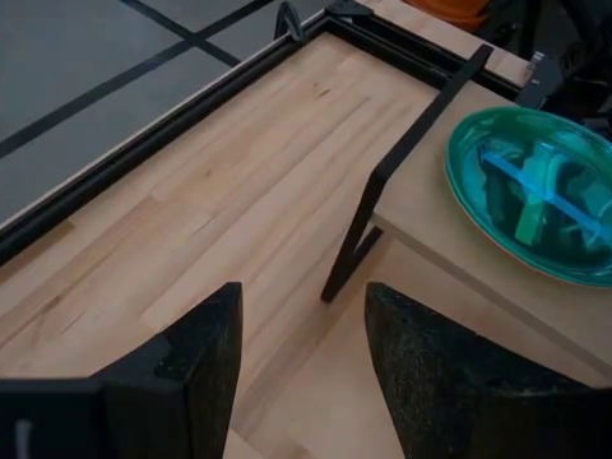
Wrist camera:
Q1. Which of the spot at (381, 423) and the spot at (208, 26) is the camera farther from?
A. the spot at (208, 26) B. the spot at (381, 423)
A1. A

Q2. Pick the farther one: the spot at (128, 315) or the spot at (5, 138).
A. the spot at (128, 315) B. the spot at (5, 138)
A2. B

Q3. Where along the depth axis is the spot at (420, 45), counting from the camera?
A. 210 cm B. 37 cm C. 66 cm D. 118 cm
A3. C

Q4. Let me know the depth of the spot at (543, 344).
A. 29 cm B. 43 cm
A4. B

